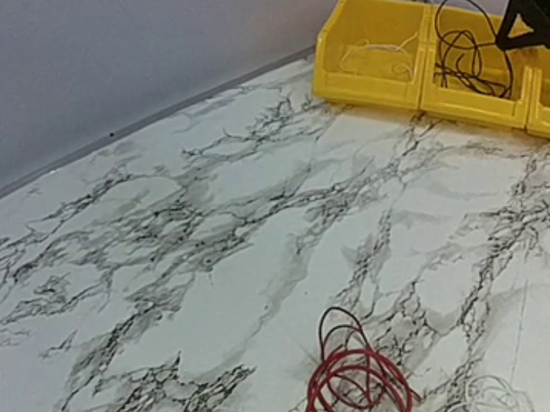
Q1. Please report the distance between the lens and the surface at x=226, y=329. Give it in inches.
A1. 15

Q2. Please report the distance between the lens and the surface at x=434, y=123. Give it in inches.
A2. 22

Q3. Please report the distance between the lens and the surface at x=289, y=295. Give it in inches.
A3. 16

Q4. Please report the distance between the lens and the surface at x=68, y=294. Give it in inches.
A4. 16

Q5. Please report the distance between the lens and the surface at x=54, y=180. Give it in inches.
A5. 20

